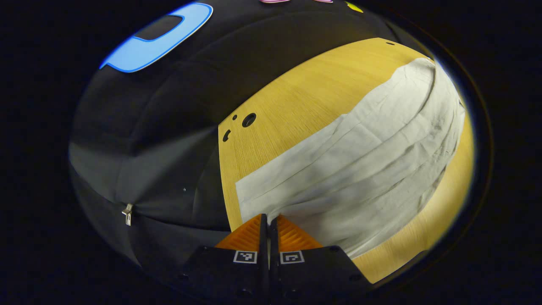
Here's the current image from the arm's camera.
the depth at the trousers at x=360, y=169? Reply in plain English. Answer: Around 13.9 cm.
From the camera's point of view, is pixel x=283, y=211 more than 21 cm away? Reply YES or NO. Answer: NO.
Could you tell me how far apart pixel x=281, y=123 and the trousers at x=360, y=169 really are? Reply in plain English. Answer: Somewhere around 21.2 cm.
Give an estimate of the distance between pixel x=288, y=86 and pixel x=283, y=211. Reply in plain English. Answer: 38.6 cm or so.
